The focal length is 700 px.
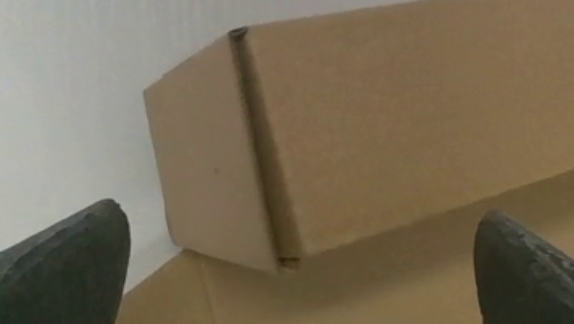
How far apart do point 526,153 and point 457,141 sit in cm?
2.0

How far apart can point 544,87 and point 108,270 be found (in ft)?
0.362

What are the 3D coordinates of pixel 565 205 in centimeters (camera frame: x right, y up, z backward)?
(12.0, -1.9, -29.4)

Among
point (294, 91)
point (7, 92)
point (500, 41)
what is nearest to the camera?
point (294, 91)

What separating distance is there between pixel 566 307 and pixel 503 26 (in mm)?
93

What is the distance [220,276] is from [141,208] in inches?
1.43

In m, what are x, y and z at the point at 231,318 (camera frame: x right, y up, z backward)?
(-0.019, -0.055, -0.251)

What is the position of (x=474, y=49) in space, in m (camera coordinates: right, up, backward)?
(0.045, 0.027, -0.163)

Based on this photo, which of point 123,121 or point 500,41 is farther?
point 123,121

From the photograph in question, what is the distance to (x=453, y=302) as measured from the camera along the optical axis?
276 mm

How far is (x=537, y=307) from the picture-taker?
0.339ft

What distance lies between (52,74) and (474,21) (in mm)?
144

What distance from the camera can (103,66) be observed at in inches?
9.54

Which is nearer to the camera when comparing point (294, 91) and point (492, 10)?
point (294, 91)

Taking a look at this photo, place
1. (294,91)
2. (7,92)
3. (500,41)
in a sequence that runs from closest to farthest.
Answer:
1. (294,91)
2. (500,41)
3. (7,92)

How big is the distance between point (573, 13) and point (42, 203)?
0.176 m

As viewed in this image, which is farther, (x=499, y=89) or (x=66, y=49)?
(x=66, y=49)

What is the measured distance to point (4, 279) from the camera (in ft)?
0.326

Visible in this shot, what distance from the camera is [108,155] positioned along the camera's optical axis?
24.4 cm

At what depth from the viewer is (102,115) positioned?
0.243 metres

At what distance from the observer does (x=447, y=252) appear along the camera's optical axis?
0.276 m

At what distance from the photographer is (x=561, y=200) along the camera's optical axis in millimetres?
293

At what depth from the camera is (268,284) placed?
0.254 meters
